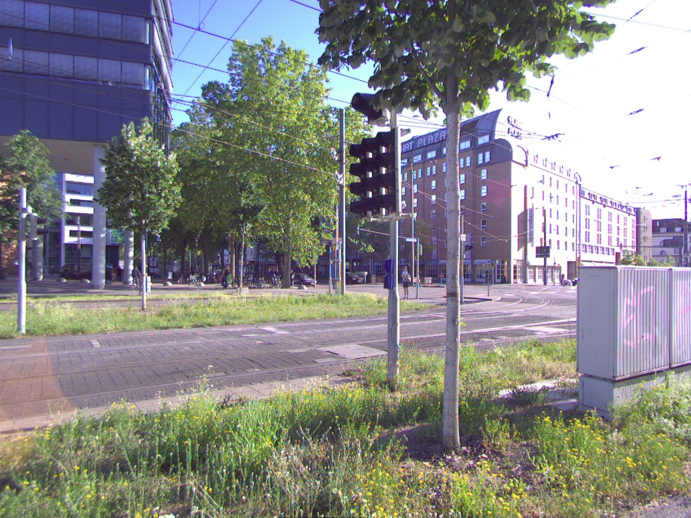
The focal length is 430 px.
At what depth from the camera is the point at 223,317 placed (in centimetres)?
1277

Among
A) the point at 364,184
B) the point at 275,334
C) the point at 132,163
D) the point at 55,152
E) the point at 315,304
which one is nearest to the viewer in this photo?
the point at 364,184

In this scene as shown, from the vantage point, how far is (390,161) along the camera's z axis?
556 centimetres

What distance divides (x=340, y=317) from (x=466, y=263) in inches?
2597

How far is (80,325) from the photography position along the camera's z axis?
10511mm

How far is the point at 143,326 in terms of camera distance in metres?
11.2

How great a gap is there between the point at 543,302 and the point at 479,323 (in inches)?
414

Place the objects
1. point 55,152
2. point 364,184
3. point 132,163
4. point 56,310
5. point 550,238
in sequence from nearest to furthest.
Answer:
1. point 364,184
2. point 56,310
3. point 132,163
4. point 55,152
5. point 550,238

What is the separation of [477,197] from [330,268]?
2324 inches

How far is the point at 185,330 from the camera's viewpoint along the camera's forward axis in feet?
35.1

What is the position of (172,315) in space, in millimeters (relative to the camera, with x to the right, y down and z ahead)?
(-5397, 1682, 12963)

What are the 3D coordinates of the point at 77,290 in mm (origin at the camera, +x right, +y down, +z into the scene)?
(-16523, 1871, 25380)

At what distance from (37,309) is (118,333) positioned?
14.4 ft

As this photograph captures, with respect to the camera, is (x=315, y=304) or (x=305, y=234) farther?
(x=305, y=234)

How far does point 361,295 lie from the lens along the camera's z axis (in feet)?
73.3

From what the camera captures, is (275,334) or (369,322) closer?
(275,334)

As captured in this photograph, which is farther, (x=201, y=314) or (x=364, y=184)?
(x=201, y=314)

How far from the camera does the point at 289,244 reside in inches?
1530

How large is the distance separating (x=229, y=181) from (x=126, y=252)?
45.8ft

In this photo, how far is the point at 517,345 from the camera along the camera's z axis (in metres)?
8.95

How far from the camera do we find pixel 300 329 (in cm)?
1146

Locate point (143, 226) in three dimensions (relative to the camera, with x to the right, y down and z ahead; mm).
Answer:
(-6841, -1056, 14052)

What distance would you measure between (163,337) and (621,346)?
349 inches
